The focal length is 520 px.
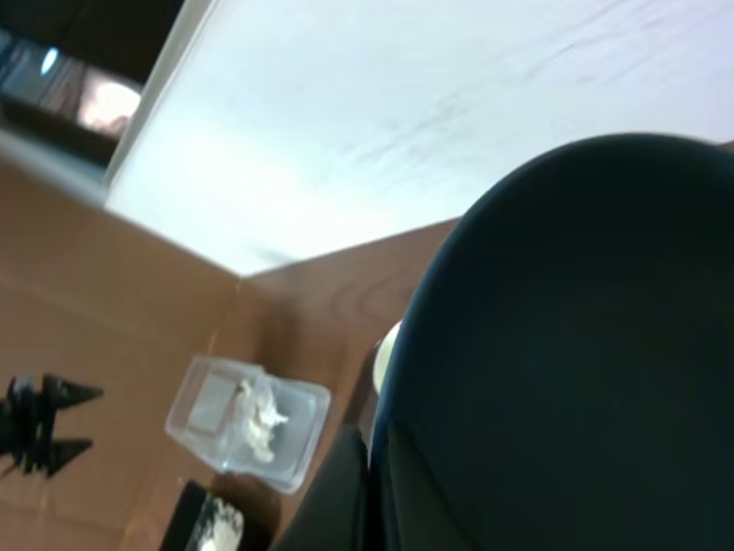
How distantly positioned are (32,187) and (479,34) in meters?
1.041

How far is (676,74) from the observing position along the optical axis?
352mm

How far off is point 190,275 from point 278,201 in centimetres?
53.4

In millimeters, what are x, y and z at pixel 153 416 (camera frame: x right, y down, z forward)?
(-471, 312, 1142)

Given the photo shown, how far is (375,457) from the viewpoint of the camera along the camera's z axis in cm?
7.9

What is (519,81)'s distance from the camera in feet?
1.332

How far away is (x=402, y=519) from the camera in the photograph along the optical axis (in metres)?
0.061

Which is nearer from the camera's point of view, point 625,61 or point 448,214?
point 625,61

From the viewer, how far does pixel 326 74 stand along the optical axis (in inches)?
18.91

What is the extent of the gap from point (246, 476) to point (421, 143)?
0.553 metres

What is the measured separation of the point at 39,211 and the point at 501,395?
3.937 ft

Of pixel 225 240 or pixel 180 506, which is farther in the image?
pixel 225 240

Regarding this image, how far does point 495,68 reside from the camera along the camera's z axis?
0.402 metres

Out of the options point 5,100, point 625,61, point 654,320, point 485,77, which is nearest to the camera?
point 654,320

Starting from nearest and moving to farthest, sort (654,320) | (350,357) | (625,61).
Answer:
(654,320), (625,61), (350,357)

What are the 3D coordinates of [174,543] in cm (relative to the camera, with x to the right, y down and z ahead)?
(-29.8, 41.4, 79.7)

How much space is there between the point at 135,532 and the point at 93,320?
0.448 meters

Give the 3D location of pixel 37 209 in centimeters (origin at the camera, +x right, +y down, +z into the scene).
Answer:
(-68.6, -13.7, 107.3)

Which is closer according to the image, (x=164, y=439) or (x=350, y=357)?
(x=350, y=357)

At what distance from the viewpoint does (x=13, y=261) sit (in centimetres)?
103.8

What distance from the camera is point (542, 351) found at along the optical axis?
131mm

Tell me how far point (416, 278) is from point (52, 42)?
581mm

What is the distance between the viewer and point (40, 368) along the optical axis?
1.037 metres
